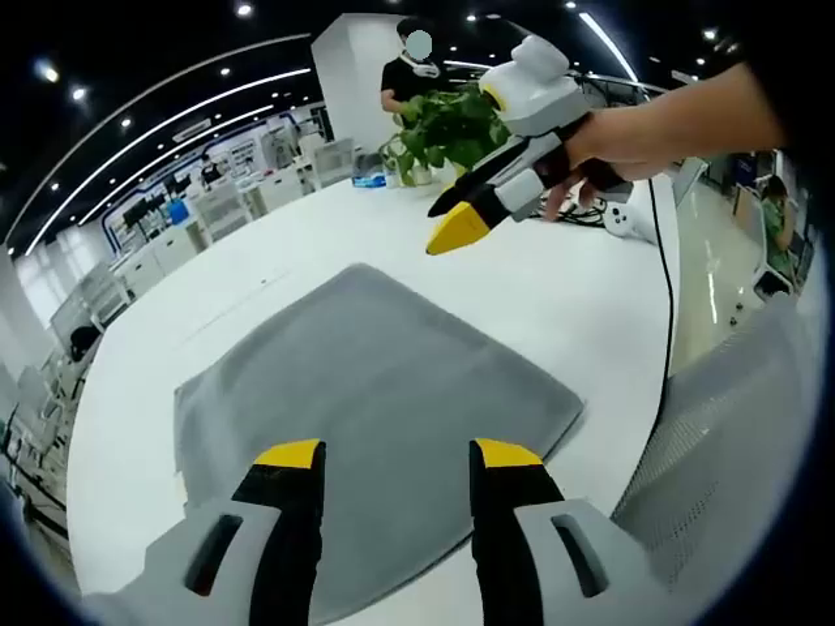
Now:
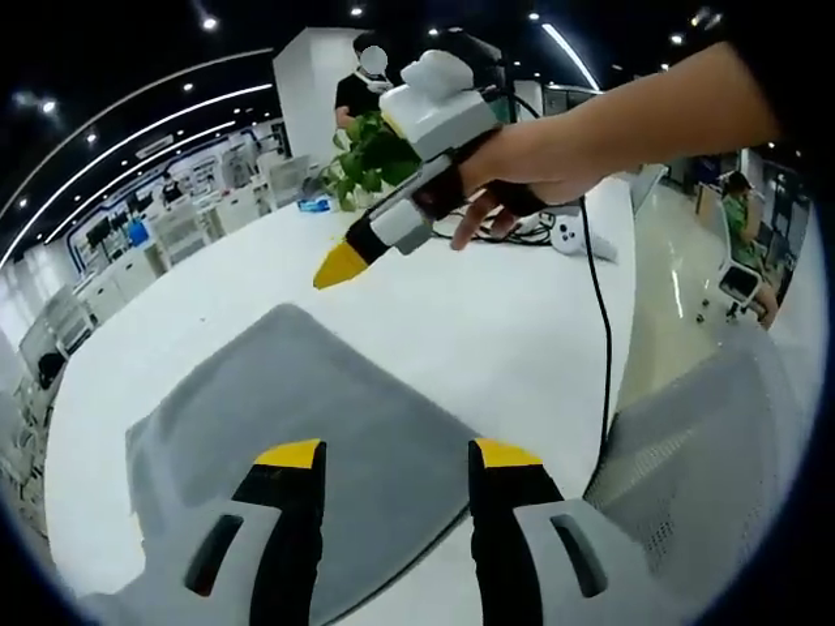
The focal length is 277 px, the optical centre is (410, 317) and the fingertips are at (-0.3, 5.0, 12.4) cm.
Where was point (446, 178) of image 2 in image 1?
[558, 152]
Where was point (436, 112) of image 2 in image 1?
[543, 93]
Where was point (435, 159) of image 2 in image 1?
[545, 135]
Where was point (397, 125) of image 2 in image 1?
[507, 103]
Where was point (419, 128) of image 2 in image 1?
[529, 106]
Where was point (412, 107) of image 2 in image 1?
[524, 87]
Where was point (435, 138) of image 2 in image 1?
[545, 116]
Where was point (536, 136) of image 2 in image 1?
[627, 120]
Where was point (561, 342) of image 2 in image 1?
[622, 311]
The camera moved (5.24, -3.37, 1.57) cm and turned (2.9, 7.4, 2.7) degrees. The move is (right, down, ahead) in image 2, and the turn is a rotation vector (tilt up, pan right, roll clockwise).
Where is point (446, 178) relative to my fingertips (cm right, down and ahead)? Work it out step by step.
Match in image 1: (558, 152)
Lens distortion: too large to triangulate
Depth ≈ 17.2 cm
Right of the camera ≈ 2.5 cm
Down from the camera ≈ -9.6 cm
From the fingertips = (right, down, depth) - fingertips = (2.5, -9.6, 17.2) - (-0.3, 5.0, 12.4) = (2.8, -14.6, 4.8) cm
Between the fingers? no
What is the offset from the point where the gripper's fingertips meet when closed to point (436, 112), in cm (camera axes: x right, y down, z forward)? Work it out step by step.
Match in image 1: (543, 93)
Lens distortion: too large to triangulate
Depth ≈ 15.0 cm
Right of the camera ≈ 1.7 cm
Down from the camera ≈ -13.9 cm
From the fingertips = (right, down, depth) - fingertips = (1.7, -13.9, 15.0) - (-0.3, 5.0, 12.4) = (2.0, -18.9, 2.6) cm
Between the fingers? no
